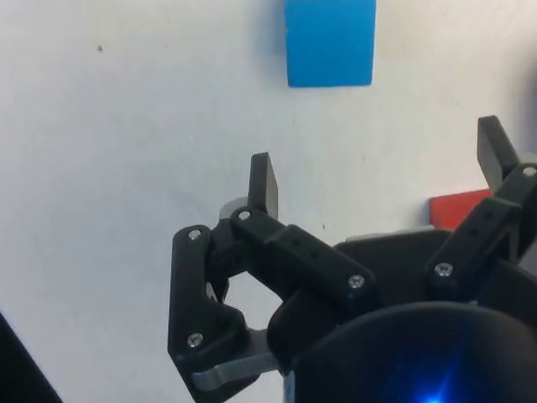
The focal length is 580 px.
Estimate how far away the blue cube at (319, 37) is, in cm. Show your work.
Physical size ≈ 4.7 cm
Opposite edges: (286, 37), (373, 37)
Apparent size = 373 − 286 = 87 px
Distance from the camera = focal length × physical size ÷ apparent size = 580 × 4.7 ÷ 87 = 31.3 cm
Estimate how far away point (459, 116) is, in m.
0.407
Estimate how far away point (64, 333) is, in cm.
53.3
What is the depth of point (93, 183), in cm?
43.2
